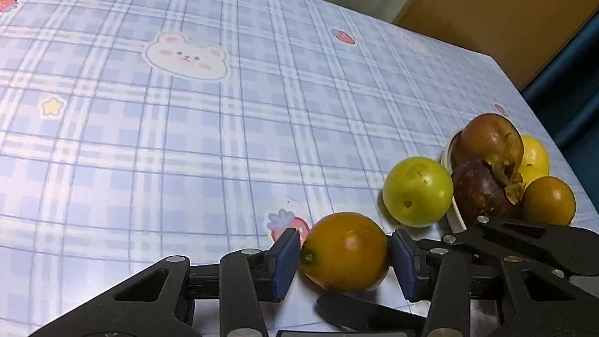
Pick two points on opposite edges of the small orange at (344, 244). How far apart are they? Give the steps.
Real span ≈ 3.7 cm
Edge pixels: (344, 212), (344, 292)
Apparent span = 292 − 212 = 80 px
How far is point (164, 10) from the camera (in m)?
0.24
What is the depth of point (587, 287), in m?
0.13
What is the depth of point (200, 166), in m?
0.18
